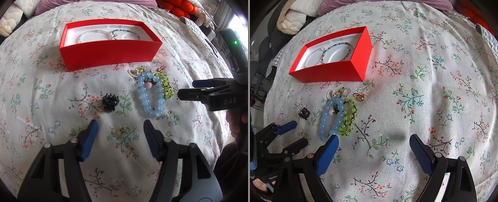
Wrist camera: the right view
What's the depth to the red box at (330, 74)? 14.6 centimetres
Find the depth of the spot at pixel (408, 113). 12.6 centimetres
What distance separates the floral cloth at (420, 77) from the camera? 13.6 centimetres
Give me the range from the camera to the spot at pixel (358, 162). 12.1 centimetres
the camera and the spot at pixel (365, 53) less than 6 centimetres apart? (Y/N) N
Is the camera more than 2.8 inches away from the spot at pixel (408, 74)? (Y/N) Y
